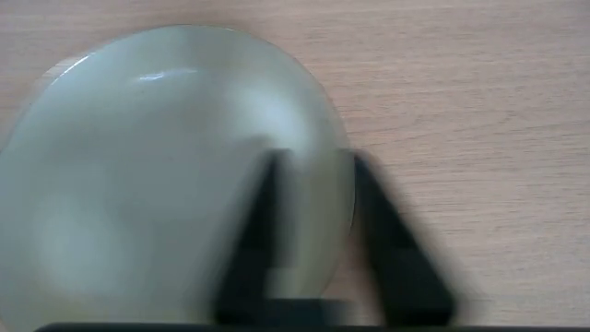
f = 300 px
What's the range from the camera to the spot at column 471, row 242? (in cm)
about 15.3 centimeters
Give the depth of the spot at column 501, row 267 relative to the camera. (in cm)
about 14.8 centimeters
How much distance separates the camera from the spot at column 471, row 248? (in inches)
about 6.0 inches
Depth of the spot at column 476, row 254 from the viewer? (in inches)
about 6.0 inches
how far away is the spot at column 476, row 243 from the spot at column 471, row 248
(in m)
about 0.003 meters
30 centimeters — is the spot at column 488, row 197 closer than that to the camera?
yes
